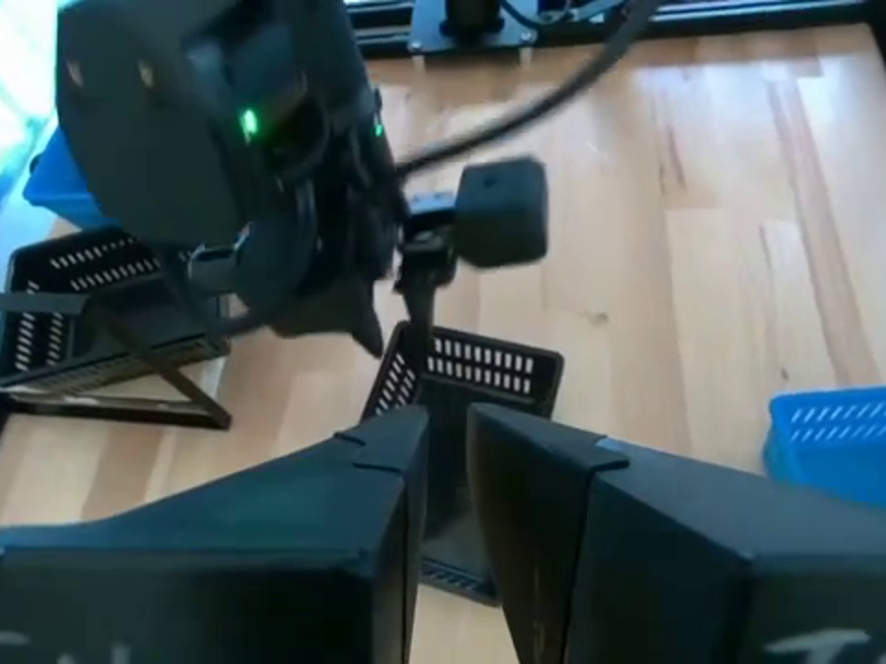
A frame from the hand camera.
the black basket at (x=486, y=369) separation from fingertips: 0.295 m.
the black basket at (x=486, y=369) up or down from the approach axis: Down.
